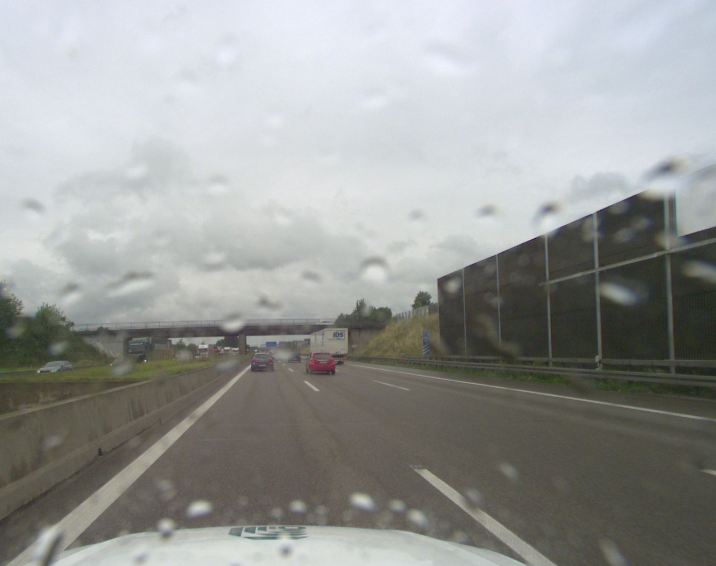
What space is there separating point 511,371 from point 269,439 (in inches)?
833

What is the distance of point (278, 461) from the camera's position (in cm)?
636

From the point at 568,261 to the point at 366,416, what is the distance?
55.4ft

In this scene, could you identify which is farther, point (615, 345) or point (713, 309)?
point (615, 345)

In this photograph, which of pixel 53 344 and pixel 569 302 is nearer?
pixel 569 302

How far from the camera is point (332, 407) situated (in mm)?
12776

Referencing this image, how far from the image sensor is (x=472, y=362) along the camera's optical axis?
34310 mm

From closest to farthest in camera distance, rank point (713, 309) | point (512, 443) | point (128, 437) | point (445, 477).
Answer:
point (445, 477), point (128, 437), point (512, 443), point (713, 309)

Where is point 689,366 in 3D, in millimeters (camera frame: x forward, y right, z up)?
(16664, 9854, -2697)

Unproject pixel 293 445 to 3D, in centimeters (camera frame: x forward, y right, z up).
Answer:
(743, -107, -262)

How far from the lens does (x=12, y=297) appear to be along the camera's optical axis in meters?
63.9

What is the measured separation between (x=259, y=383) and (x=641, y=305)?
51.8ft

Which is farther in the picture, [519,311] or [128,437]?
[519,311]

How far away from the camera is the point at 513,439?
8489 mm

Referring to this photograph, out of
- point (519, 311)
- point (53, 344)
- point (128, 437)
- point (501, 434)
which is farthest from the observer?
point (53, 344)

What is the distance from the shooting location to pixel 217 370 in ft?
71.7

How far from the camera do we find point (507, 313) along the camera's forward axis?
29.9m

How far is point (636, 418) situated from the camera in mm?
11356

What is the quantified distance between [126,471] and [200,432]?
3.15 metres

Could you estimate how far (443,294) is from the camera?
39.8 m

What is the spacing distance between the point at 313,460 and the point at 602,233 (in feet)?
64.7

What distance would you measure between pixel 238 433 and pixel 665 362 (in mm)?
14989

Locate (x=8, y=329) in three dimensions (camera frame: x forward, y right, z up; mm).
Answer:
(63303, -53730, -6535)
